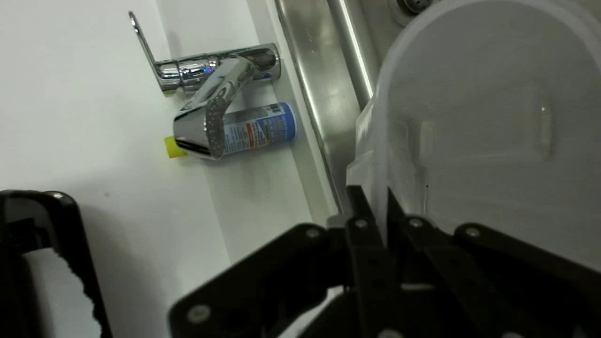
The distance from the camera to the spot at pixel (555,229) is 7.3 inches.
The distance from the camera to the spot at pixel (166,301) is 20.1 inches.
The distance from the camera to the spot at pixel (120,152) is 20.6 inches.
The distance from the camera to the spot at pixel (573,272) is 3.9 inches.
The distance from the camera to the spot at pixel (26,258) is 13.5 inches.
The distance from the camera to the spot at pixel (80,216) is 19.0 inches.
A straight line from the spot at pixel (573,272) to the spot at pixel (555,229) would be 4.1 inches long.
